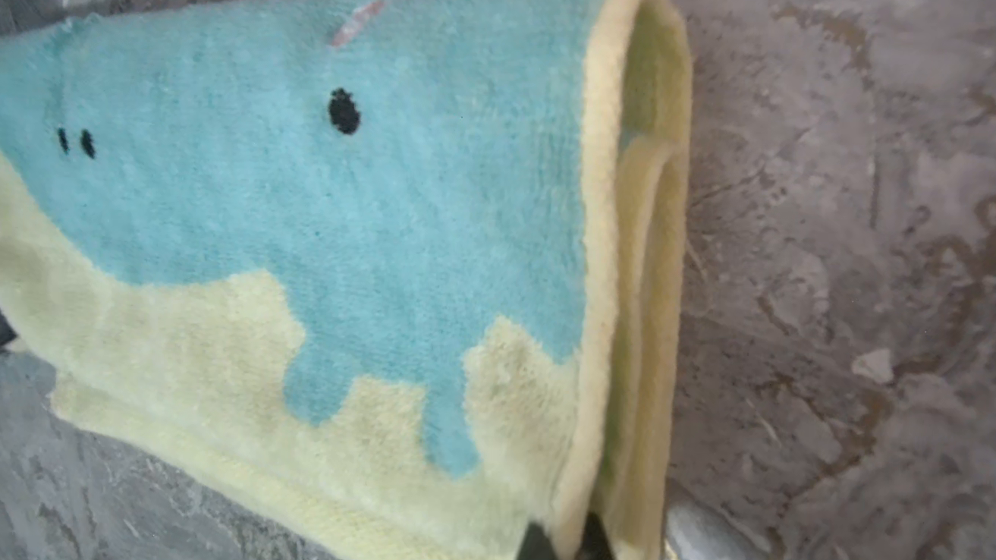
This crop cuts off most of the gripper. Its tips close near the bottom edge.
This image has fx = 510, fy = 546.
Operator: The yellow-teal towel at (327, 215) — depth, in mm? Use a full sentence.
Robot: The camera is separated from the yellow-teal towel by 113mm.
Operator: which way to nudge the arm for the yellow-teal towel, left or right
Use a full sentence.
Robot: To grasp the yellow-teal towel, the jaws have to slide left.
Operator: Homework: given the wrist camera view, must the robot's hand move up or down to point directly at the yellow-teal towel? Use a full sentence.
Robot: To aim directly at the yellow-teal towel, the end effector must shift, in its own camera frame, up.
